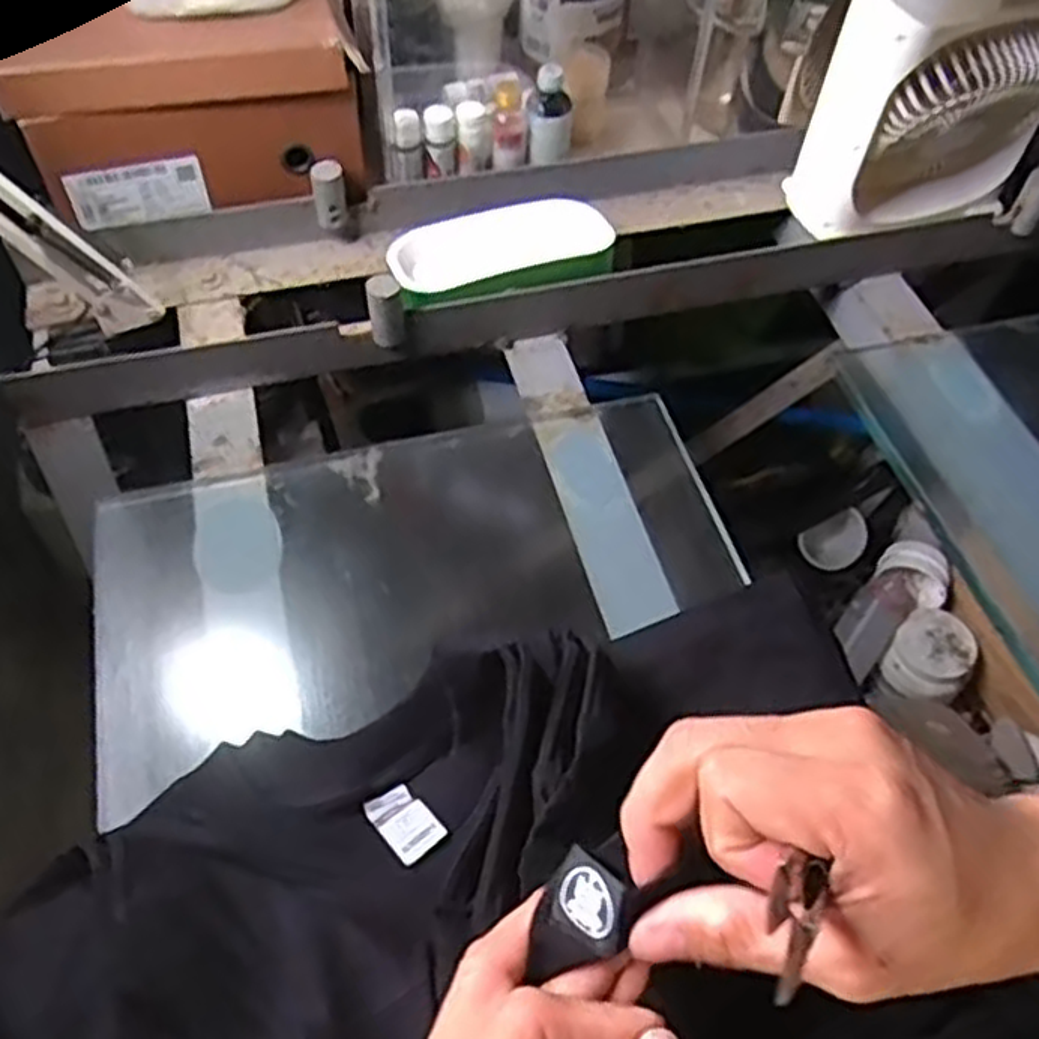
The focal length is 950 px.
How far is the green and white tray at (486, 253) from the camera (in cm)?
76.0
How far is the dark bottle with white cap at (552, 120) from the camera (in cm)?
81.2
